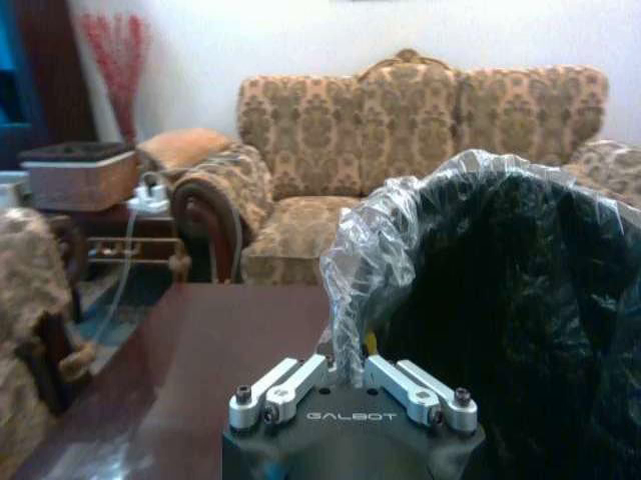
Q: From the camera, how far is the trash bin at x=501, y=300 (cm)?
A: roughly 28.2 cm
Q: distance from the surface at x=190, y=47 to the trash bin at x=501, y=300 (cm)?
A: roughly 237.0 cm
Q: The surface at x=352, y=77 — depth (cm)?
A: roughly 194.8 cm
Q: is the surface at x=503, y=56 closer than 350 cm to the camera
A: yes
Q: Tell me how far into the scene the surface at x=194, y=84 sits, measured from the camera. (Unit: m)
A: roughly 2.216 m
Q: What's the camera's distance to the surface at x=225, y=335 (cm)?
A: roughly 87.1 cm
